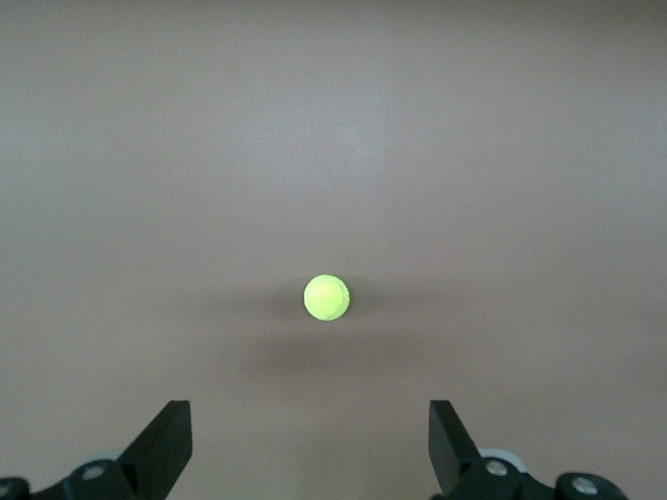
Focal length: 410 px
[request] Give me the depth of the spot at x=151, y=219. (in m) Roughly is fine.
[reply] The spot at x=151, y=219 appears at a camera distance of 0.60 m.
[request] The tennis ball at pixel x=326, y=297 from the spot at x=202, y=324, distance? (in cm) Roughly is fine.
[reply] The tennis ball at pixel x=326, y=297 and the spot at x=202, y=324 sit about 21 cm from each other.
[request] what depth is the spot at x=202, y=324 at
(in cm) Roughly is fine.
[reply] From the lens, the spot at x=202, y=324 is about 62 cm away.
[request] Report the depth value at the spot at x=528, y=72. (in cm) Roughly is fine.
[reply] Relative to the camera, the spot at x=528, y=72 sits at a depth of 58 cm.
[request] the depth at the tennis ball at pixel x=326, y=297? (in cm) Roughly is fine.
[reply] The tennis ball at pixel x=326, y=297 lies at roughly 57 cm from the camera.
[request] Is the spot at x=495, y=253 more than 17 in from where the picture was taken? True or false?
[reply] True
